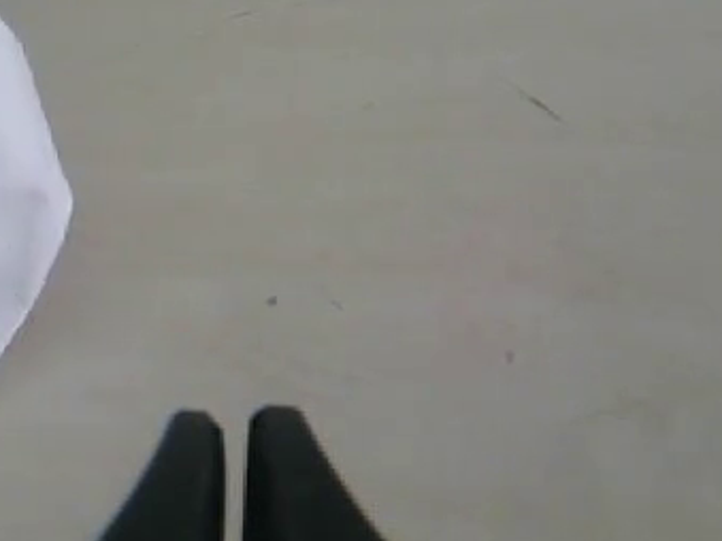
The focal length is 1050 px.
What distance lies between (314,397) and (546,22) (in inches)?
10.38

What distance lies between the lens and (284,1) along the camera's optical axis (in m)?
0.589

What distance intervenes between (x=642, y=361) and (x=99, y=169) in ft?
0.846

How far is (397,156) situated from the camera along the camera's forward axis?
1.511 feet

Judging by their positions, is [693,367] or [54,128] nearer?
[693,367]

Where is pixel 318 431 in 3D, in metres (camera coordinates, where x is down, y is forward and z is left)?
(0.052, 0.347, 0.014)

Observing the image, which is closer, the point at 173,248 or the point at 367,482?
the point at 367,482

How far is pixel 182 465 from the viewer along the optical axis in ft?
0.325

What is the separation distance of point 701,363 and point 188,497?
28.9cm

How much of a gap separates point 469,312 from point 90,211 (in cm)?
17.9

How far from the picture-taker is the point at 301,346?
37.9 cm

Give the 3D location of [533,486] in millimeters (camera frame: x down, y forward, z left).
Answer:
(63, 324, -50)

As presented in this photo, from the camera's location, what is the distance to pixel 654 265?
0.391 meters

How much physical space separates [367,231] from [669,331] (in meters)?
0.120

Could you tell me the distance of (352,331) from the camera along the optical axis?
38.2cm

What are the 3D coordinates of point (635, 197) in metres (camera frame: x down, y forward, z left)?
(-0.029, 0.421, -0.105)

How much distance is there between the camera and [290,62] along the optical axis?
1.756 ft

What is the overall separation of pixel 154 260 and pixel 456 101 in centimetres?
16.2

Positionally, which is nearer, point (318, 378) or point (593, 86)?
point (318, 378)

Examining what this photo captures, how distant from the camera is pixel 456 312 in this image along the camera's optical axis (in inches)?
15.11

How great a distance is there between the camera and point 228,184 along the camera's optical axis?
460 mm
